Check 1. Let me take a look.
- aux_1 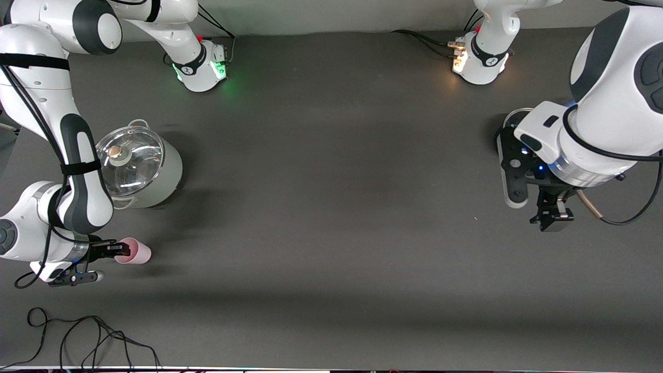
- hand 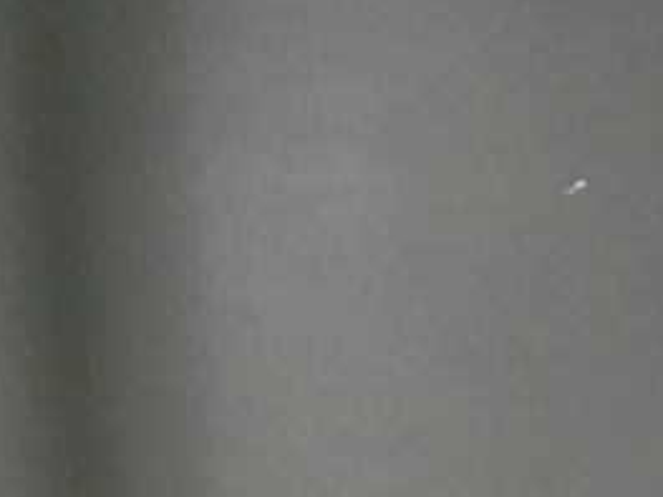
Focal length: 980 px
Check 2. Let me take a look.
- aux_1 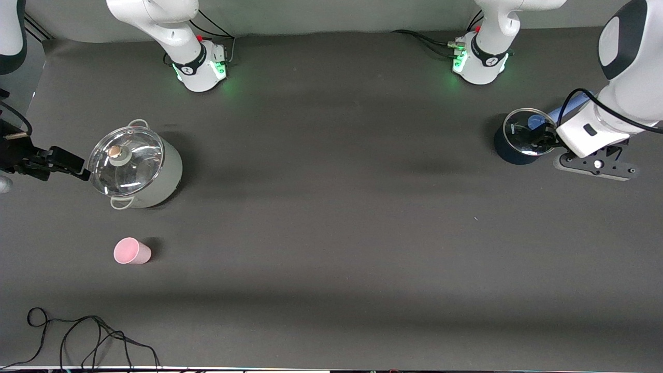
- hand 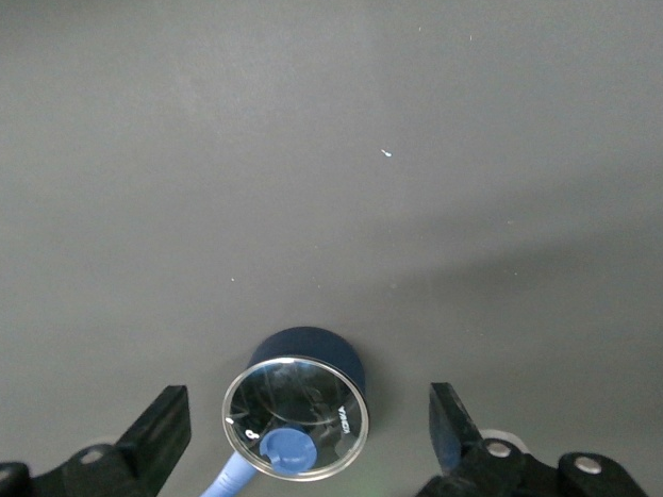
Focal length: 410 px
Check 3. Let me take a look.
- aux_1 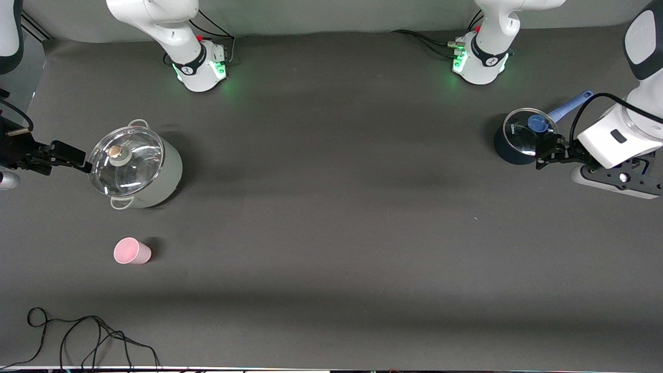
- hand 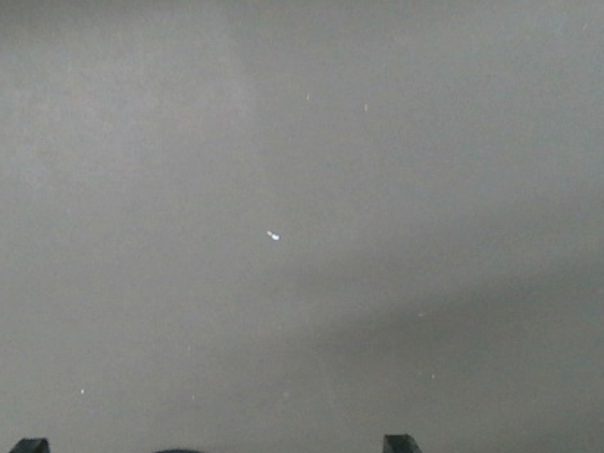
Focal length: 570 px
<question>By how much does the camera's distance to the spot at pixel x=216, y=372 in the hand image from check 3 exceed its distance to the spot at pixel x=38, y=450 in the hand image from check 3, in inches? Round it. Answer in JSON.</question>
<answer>{"result_in": 16}</answer>
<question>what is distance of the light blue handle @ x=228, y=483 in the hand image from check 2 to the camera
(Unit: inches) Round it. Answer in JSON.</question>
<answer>{"result_in": 19}</answer>
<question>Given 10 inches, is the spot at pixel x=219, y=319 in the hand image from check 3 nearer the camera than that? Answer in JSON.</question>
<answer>{"result": false}</answer>
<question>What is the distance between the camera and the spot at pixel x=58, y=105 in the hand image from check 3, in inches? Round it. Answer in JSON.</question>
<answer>{"result_in": 20}</answer>
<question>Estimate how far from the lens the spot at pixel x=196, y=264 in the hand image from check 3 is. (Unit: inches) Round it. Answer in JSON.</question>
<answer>{"result_in": 21}</answer>
